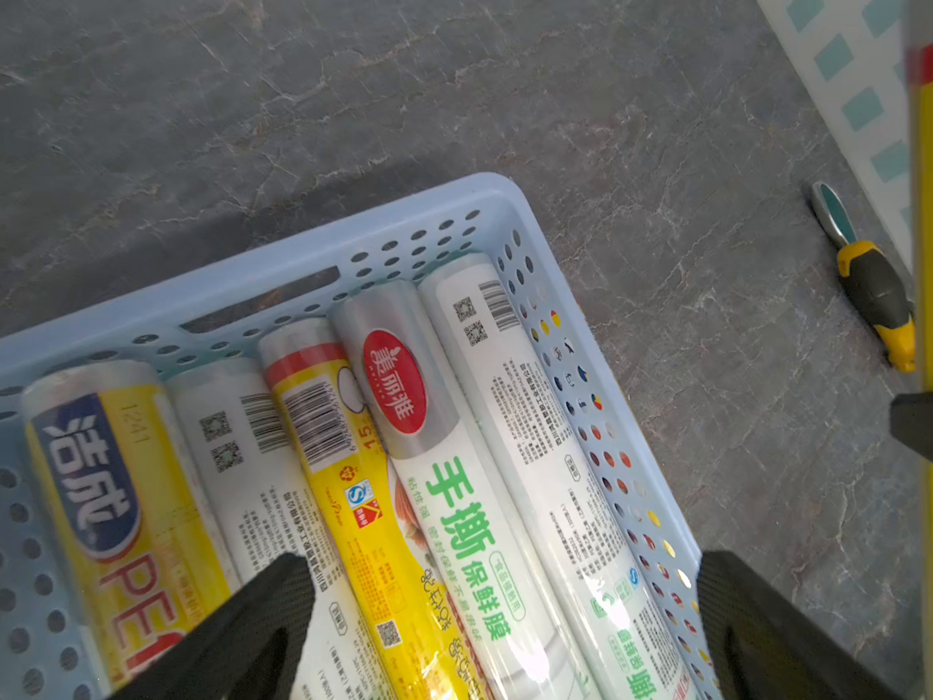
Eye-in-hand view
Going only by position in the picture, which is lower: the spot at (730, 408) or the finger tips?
the finger tips

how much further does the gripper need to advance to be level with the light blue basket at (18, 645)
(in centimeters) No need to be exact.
2cm

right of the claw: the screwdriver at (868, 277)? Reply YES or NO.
YES

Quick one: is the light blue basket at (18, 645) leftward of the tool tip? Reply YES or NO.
YES

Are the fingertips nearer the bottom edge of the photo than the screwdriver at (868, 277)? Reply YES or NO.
YES

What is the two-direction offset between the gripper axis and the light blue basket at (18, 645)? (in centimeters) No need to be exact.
left 17cm, down 6cm

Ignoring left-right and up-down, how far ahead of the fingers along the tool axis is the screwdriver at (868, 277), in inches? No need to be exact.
10in

